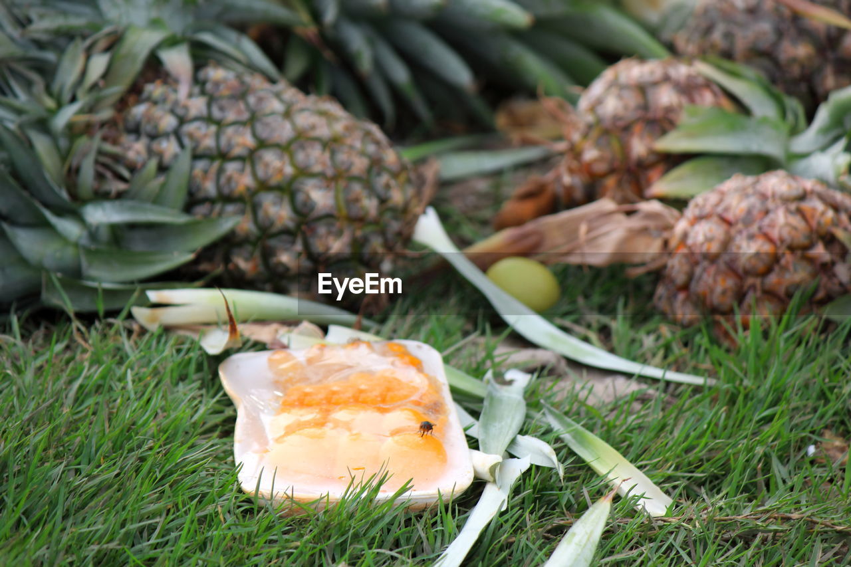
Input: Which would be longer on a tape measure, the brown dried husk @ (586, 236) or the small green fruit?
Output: It'd be the brown dried husk.
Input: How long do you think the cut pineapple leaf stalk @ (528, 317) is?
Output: It comes to about 0.194 m.
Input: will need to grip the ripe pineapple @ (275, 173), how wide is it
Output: Close to 0.117 m.
